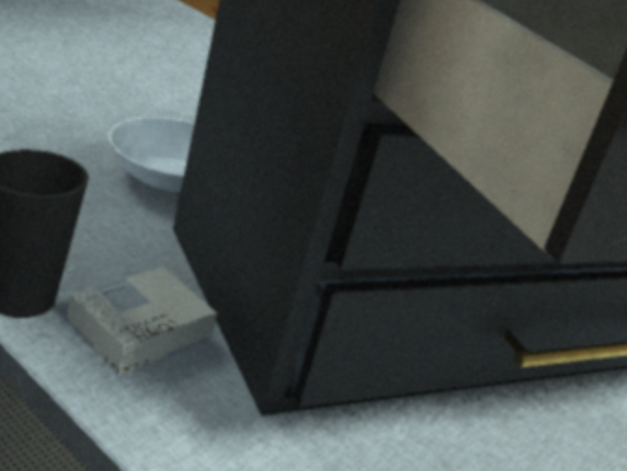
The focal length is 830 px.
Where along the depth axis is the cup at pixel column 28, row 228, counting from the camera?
59.5 centimetres

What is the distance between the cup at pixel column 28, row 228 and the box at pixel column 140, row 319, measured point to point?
10.5 centimetres

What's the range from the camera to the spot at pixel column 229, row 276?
66.9 centimetres

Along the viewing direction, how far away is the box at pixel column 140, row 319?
63.2 centimetres

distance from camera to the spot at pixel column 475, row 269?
62.0 centimetres

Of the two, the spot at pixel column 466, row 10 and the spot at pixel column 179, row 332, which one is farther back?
the spot at pixel column 179, row 332

